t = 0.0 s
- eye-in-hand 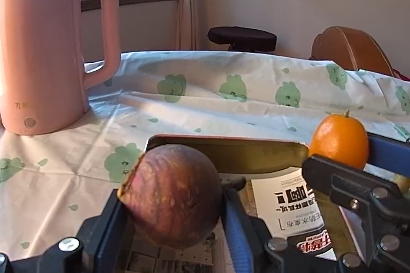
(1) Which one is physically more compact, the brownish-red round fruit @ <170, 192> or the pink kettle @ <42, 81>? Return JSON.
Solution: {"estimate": "brownish-red round fruit"}
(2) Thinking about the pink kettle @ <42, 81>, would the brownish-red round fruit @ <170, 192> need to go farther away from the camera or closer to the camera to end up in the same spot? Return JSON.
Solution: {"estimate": "farther"}
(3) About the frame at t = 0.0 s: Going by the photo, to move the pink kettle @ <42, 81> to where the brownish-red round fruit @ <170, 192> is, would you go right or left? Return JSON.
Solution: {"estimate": "right"}
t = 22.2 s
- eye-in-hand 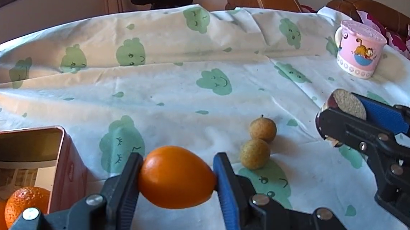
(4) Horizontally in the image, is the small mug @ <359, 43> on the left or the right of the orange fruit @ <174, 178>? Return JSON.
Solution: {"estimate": "right"}
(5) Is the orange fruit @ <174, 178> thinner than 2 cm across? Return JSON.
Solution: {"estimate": false}
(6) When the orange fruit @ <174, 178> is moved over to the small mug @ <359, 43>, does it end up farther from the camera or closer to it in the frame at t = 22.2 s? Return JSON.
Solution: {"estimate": "farther"}
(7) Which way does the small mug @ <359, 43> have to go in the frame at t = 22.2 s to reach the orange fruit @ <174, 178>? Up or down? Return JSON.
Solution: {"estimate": "down"}
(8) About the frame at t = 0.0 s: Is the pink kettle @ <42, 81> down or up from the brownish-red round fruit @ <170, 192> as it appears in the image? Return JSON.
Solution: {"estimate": "up"}
